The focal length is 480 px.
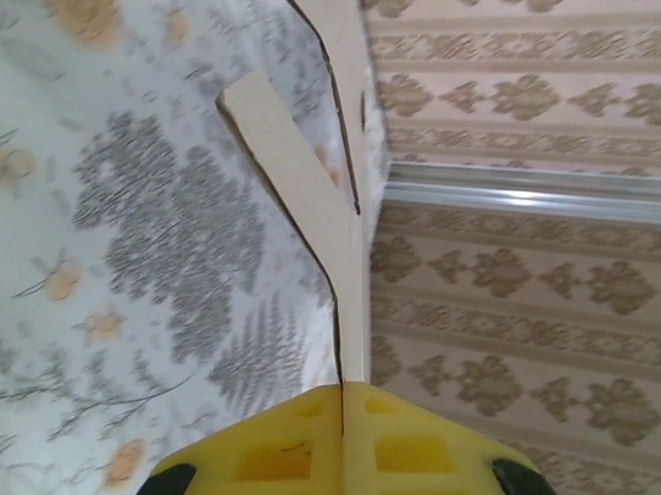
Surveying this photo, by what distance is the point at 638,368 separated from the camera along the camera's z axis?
19.85 inches

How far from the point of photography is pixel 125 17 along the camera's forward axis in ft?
0.58

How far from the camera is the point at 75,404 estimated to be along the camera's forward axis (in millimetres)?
180

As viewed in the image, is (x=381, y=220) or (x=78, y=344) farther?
(x=381, y=220)

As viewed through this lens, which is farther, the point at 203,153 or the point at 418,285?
the point at 418,285

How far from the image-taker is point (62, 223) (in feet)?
0.54

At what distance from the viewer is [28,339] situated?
6.20 inches

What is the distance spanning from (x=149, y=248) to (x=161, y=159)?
1.55 inches

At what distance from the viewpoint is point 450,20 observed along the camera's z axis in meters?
0.45

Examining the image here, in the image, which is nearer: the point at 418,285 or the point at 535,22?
the point at 535,22

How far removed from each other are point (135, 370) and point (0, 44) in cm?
13.5

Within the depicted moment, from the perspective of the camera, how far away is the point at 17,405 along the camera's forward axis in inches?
6.18

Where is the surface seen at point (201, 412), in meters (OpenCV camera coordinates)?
(-0.072, 0.092, 0.266)

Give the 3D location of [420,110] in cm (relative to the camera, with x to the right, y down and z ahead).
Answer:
(10.8, -16.5, 56.5)

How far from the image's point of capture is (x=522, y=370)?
533mm

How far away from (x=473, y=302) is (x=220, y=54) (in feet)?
1.47

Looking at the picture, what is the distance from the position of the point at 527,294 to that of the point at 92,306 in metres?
0.51
